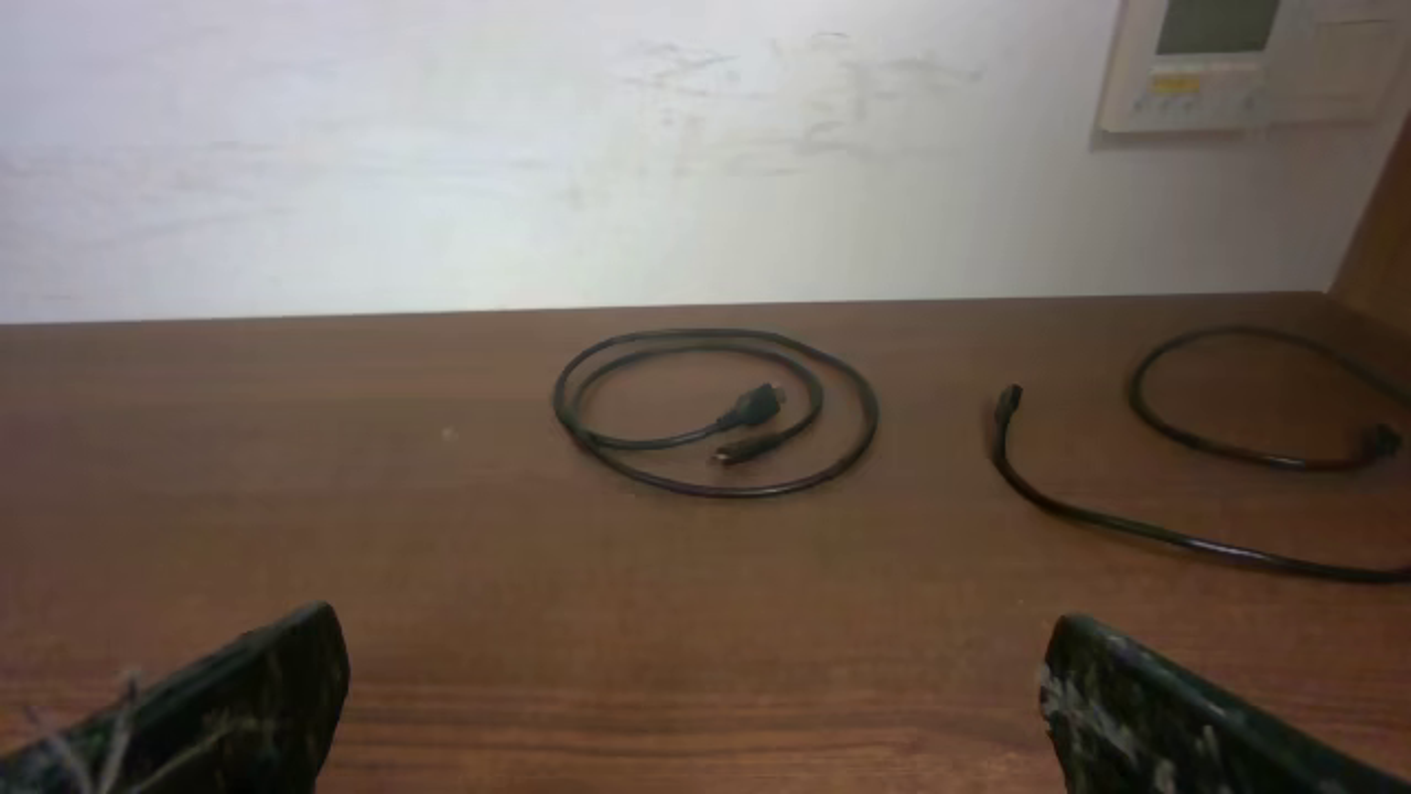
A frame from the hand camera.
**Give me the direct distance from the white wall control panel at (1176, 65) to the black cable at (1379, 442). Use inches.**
12.1 inches

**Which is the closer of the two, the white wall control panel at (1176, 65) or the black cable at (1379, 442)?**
the black cable

